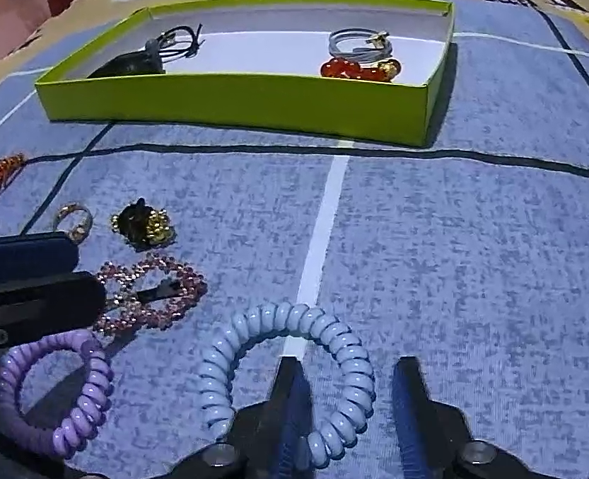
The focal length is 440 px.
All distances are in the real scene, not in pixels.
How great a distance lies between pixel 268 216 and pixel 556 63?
244 mm

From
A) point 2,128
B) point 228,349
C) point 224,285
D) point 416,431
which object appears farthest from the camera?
point 2,128

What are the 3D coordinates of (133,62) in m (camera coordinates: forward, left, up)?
(0.299, 0.125, 0.135)

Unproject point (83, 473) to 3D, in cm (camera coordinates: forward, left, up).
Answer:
(11.1, 6.8, -7.1)

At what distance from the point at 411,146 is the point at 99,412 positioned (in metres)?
0.174

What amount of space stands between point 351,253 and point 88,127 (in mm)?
211

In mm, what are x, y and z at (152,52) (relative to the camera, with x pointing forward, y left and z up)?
(292, 109, 139)

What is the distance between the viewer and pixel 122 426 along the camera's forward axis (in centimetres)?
12.3

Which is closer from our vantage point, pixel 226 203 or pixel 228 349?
pixel 228 349

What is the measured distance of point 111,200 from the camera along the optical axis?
0.663ft

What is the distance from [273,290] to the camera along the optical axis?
153mm

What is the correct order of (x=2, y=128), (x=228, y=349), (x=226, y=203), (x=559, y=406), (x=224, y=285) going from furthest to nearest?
(x=2, y=128) → (x=226, y=203) → (x=224, y=285) → (x=228, y=349) → (x=559, y=406)

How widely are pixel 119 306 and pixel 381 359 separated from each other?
0.314ft

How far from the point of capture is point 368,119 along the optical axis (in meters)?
0.199

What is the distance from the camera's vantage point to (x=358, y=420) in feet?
0.374

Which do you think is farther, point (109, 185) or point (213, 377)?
point (109, 185)

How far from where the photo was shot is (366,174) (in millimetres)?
188

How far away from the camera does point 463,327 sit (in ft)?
0.428

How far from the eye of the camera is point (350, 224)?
169 mm

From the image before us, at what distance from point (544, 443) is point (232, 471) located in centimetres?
8.8

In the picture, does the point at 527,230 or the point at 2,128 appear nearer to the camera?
the point at 527,230

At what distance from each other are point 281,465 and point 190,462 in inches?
0.73

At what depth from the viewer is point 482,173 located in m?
0.180
